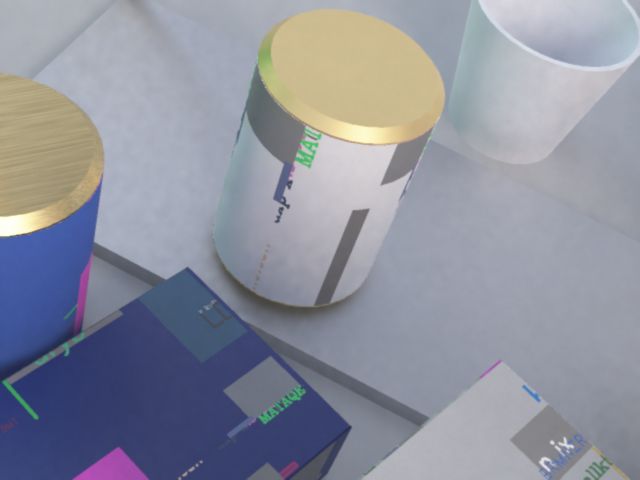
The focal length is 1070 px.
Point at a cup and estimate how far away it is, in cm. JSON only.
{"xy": [528, 86], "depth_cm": 52.4}
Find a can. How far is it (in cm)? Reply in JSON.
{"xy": [323, 154], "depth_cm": 39.3}
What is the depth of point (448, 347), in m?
0.47
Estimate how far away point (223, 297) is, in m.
0.46
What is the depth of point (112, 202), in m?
0.48
